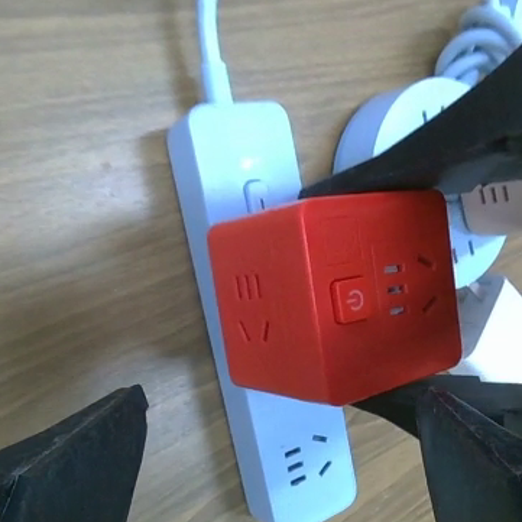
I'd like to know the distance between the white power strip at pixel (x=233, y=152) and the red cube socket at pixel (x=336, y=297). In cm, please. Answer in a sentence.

The distance of the white power strip at pixel (x=233, y=152) from the red cube socket at pixel (x=336, y=297) is about 8.4 centimeters.

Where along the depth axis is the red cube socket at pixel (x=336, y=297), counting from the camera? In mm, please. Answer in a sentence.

The distance between the lens and the red cube socket at pixel (x=336, y=297) is 157 millimeters.

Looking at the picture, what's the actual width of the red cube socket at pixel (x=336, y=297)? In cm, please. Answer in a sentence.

To fit around the red cube socket at pixel (x=336, y=297), the fingers should spread 7.9 centimeters.

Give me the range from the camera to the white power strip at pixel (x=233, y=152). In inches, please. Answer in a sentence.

The white power strip at pixel (x=233, y=152) lies at roughly 8.2 inches from the camera.

